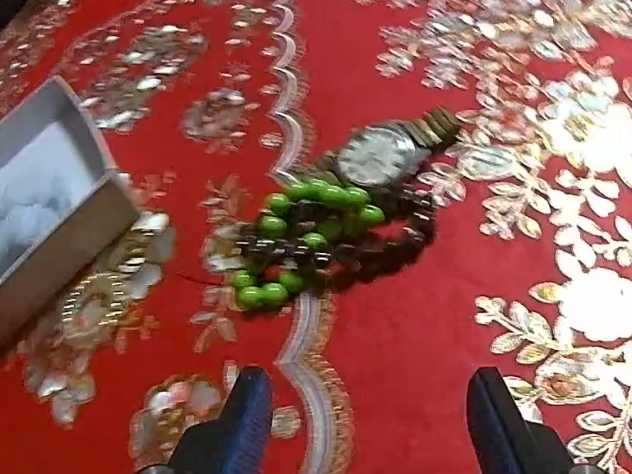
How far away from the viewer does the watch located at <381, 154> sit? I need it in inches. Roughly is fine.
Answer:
Approximately 9 in.
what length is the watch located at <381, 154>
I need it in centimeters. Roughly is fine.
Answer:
Around 6 cm long.
